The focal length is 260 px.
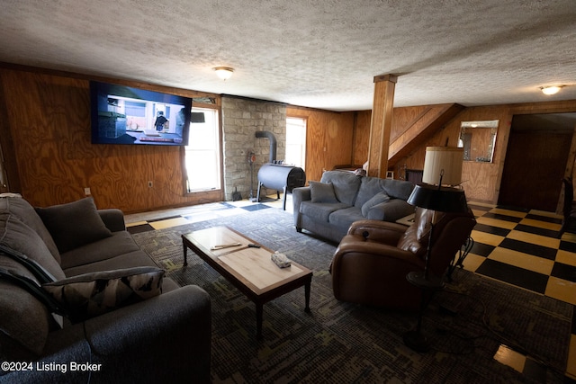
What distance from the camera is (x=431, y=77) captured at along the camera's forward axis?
359 cm

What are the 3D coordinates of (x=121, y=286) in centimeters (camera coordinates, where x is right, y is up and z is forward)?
(-70, -40, 109)

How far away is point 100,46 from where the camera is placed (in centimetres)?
262

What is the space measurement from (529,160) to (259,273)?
22.4 feet

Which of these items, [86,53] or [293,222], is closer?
[86,53]

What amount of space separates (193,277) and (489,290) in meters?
2.76

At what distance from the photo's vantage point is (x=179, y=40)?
244cm

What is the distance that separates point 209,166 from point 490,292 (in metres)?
4.91

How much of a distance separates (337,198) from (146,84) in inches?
145

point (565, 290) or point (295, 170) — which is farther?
point (295, 170)

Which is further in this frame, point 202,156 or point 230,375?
point 202,156

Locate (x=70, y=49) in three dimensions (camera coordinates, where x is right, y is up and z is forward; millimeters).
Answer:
(-2315, 1515, 2750)

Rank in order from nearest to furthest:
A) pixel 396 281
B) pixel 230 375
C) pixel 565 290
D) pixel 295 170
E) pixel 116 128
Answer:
pixel 230 375 → pixel 396 281 → pixel 565 290 → pixel 116 128 → pixel 295 170

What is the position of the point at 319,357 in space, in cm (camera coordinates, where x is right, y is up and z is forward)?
(20, -102, 160)

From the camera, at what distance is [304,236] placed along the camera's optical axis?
359 cm

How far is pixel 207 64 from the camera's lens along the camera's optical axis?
3.17 metres

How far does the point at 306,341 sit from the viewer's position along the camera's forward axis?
5.64ft

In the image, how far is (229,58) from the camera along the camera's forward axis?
296 centimetres

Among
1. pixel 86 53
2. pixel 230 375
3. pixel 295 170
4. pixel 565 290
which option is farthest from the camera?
pixel 295 170

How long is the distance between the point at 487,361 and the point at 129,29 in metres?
3.60

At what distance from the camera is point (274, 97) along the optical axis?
554cm

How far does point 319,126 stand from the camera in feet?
24.3

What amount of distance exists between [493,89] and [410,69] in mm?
2089
